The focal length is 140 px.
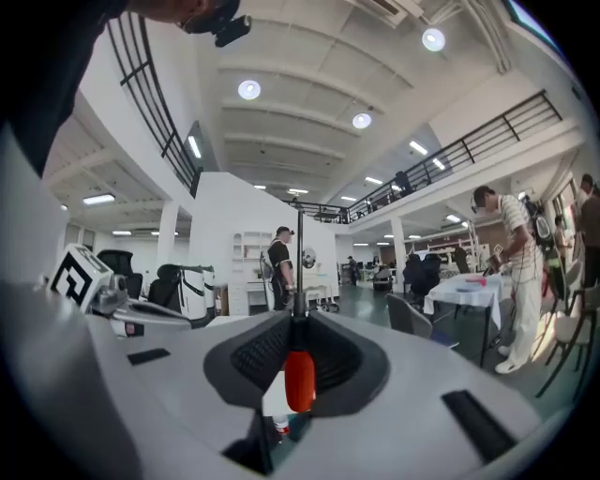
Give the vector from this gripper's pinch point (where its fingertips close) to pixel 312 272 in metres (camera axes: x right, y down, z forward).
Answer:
(0.277, 0.792, 3.536)

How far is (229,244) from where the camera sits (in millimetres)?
3180

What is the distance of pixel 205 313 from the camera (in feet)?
6.819

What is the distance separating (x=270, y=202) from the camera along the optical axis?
371.9 centimetres

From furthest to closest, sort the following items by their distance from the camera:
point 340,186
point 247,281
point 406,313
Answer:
point 340,186 → point 247,281 → point 406,313

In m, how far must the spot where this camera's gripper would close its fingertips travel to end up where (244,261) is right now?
3.444

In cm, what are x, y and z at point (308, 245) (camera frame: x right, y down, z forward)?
(17.8, 13.5, 382.4)

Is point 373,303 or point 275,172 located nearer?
point 373,303

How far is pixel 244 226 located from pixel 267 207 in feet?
2.615

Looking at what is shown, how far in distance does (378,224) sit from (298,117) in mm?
4885

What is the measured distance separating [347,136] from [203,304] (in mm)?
7262

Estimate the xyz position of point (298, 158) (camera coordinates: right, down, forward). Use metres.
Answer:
(-0.175, -3.761, 5.995)

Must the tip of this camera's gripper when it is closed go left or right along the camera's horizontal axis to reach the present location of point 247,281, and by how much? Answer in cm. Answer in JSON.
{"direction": "left", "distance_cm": 126.4}

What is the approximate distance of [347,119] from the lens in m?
4.395

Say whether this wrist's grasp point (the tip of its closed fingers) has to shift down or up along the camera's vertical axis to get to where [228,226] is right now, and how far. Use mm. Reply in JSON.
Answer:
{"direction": "up", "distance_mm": 394}

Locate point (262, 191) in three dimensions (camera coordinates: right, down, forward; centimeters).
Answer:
(-108.7, -133.9, 370.3)

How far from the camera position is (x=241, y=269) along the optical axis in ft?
10.400

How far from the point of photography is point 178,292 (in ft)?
5.500

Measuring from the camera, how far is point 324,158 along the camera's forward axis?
19.862 ft

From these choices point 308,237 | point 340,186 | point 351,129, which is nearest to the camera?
point 308,237

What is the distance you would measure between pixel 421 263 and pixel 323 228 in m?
2.678

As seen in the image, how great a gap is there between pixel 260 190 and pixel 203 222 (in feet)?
5.544

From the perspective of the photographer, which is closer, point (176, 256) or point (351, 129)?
point (176, 256)

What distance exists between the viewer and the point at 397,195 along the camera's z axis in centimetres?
398.7

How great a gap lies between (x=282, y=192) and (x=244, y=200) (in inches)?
176.83

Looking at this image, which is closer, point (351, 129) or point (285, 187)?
point (351, 129)

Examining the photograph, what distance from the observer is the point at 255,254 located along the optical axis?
131.02 inches
